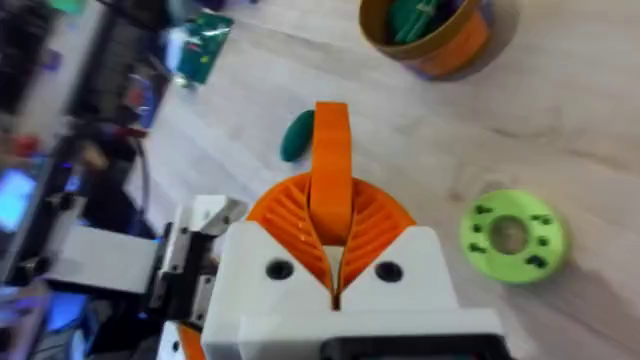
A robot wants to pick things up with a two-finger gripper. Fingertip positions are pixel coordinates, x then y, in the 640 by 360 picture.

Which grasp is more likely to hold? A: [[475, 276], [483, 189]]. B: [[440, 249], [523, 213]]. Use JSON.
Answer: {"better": "A", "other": "finger_hits_object"}

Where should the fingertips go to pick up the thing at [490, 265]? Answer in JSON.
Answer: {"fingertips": [[513, 236], [542, 189]]}

